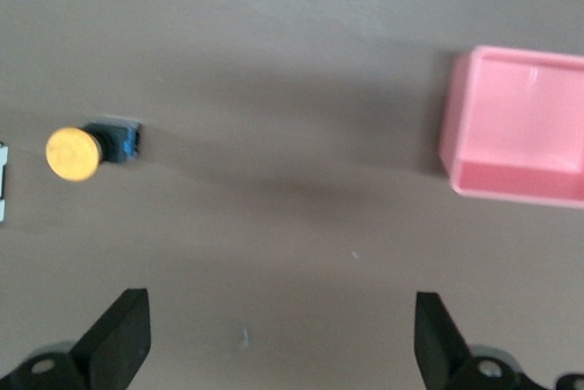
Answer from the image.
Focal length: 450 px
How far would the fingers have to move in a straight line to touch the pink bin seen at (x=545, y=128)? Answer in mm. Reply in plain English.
About 325 millimeters straight-line.

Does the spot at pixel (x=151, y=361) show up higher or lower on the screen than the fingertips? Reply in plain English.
In the picture, the spot at pixel (x=151, y=361) appears lower than the fingertips.

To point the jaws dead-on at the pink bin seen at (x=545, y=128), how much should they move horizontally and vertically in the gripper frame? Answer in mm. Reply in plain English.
Shift 216 millimeters to the right and 42 millimeters up.

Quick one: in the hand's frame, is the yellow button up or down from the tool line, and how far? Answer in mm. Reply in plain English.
Looks like 33 millimeters up.

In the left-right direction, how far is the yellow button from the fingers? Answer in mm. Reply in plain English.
164 millimeters to the left.

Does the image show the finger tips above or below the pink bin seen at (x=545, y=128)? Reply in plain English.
In the image, the finger tips are below the pink bin seen at (x=545, y=128).

